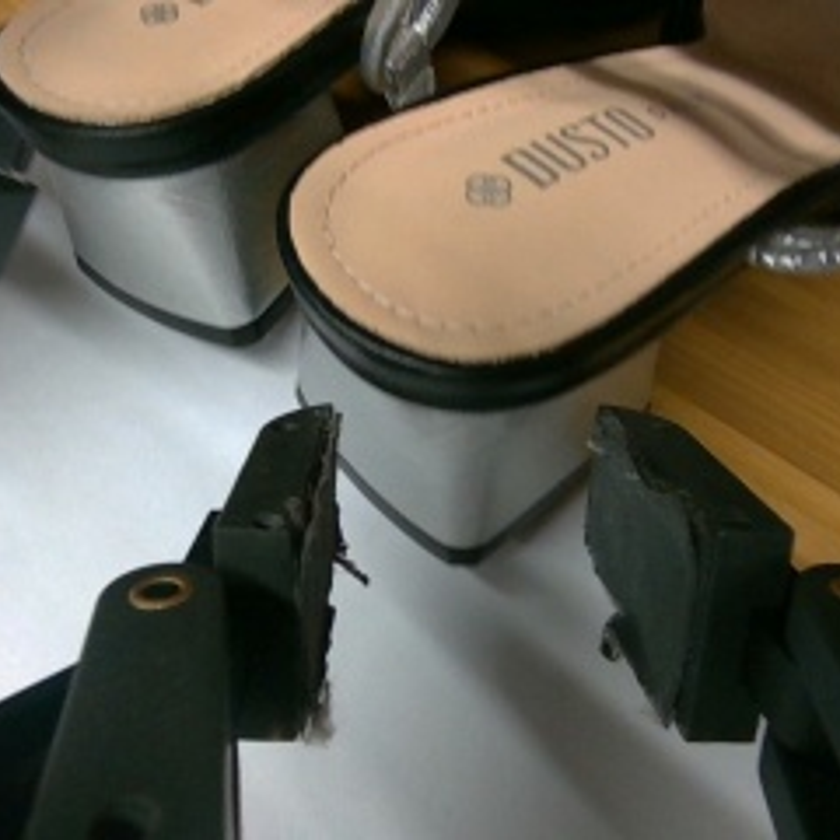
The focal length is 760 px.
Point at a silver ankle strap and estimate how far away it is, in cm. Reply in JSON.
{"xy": [386, 71], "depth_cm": 13.9}
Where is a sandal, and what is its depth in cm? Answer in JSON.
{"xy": [516, 225], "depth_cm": 10.5}
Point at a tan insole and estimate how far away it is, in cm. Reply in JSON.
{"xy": [113, 61], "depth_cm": 12.7}
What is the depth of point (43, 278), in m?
0.189
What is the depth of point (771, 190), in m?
0.116
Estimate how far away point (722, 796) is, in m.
0.124
